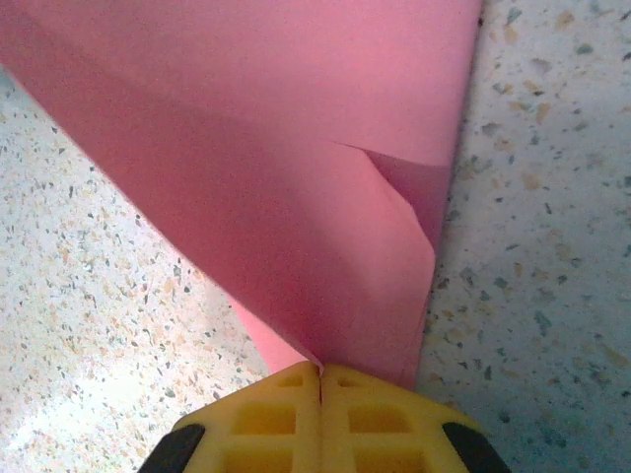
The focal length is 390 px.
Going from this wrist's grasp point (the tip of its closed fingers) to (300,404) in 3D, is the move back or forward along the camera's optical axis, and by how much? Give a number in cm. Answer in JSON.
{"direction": "back", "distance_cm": 2.2}

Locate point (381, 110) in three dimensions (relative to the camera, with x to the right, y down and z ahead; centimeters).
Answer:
(1.2, -2.5, 7.5)

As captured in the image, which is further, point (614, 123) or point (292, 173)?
point (292, 173)

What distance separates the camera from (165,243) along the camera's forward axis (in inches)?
4.51

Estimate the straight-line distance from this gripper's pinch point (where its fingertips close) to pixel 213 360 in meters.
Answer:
0.037

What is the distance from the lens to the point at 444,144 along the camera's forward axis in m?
0.072

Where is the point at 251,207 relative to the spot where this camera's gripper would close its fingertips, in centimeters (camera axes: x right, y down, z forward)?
(-1.7, -4.3, 0.0)

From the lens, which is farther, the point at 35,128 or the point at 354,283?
the point at 35,128

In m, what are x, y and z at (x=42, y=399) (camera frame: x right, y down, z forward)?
(-0.118, 0.069, 0.165)

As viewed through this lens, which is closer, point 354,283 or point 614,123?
point 614,123

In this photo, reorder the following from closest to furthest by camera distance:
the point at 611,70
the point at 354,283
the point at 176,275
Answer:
1. the point at 611,70
2. the point at 354,283
3. the point at 176,275

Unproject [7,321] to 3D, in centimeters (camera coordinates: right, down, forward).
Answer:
(-13.8, 3.6, 17.0)

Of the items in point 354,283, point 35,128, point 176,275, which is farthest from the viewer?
point 35,128

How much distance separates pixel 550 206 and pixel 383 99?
0.118 feet

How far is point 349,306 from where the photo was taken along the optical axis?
8.5 centimetres

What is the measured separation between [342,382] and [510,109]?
0.202 ft

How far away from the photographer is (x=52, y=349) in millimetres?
155

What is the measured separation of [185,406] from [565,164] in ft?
0.392

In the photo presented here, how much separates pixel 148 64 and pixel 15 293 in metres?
0.123

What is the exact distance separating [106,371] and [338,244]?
0.108 meters

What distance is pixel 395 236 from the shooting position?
0.254 feet

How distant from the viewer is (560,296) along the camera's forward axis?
0.068 m

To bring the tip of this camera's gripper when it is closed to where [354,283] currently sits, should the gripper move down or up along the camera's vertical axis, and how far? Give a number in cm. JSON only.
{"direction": "up", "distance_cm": 2.5}

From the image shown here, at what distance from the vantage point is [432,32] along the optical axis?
0.224ft

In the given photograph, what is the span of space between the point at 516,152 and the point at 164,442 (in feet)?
0.251

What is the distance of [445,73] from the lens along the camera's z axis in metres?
0.069

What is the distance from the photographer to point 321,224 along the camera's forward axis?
84 millimetres
